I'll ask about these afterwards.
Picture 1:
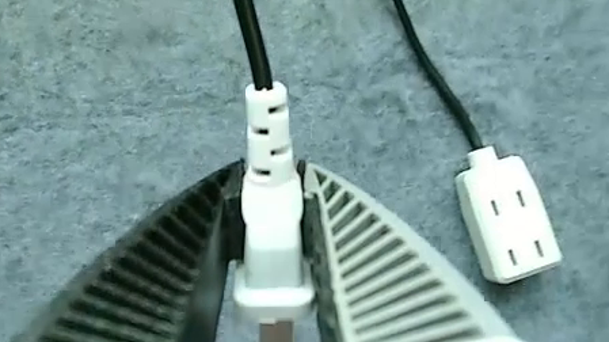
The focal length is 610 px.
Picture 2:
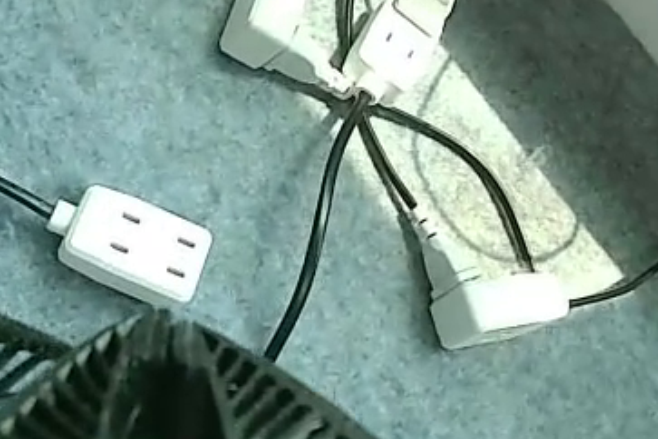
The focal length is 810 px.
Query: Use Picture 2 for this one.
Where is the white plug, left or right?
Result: Left
